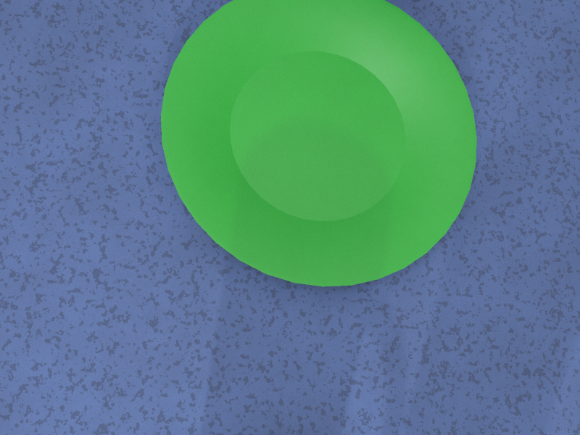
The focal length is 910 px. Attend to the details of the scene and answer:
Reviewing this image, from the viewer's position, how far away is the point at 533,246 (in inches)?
22.28

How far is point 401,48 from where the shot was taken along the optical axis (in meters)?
0.57

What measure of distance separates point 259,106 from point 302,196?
0.06 metres

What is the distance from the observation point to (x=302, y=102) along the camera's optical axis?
55.8 centimetres

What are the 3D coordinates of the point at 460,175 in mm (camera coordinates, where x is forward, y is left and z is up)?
(553, -104, 26)

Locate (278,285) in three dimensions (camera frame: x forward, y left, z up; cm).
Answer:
(53.1, 0.7, -4.0)

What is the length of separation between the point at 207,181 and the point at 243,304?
74mm

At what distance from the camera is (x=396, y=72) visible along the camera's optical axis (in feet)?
1.87

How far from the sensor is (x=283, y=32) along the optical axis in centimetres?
56.2

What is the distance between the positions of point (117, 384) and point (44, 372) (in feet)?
0.13

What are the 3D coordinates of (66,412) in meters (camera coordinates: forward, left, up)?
(0.493, 0.122, -0.106)

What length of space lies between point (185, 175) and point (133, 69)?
7.9 cm

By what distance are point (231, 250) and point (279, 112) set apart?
0.312 feet

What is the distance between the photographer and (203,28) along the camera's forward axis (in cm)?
54.6

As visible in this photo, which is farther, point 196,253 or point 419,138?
point 419,138

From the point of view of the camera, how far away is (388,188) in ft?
1.82

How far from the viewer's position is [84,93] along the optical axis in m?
0.54

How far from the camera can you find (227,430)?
19.92 inches

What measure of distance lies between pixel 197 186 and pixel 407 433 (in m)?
0.19
